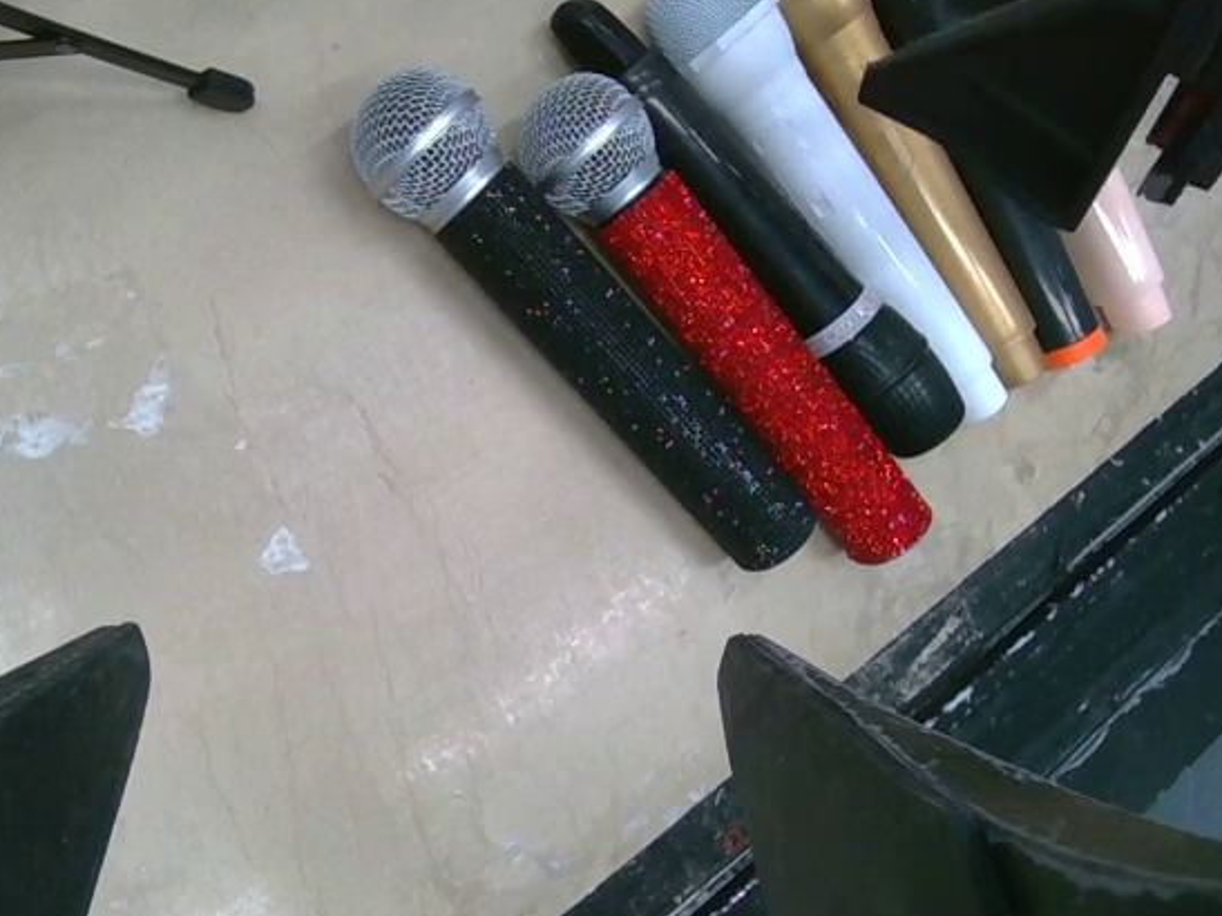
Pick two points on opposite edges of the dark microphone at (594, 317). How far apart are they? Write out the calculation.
Physical size ≈ 23.2 cm
Edge pixels: (372, 92), (808, 534)
Size in the image = √((808 - 372)² + (534 - 92)²) = 621 px
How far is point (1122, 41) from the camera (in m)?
0.242
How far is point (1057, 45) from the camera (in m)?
0.254
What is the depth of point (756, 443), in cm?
37.9
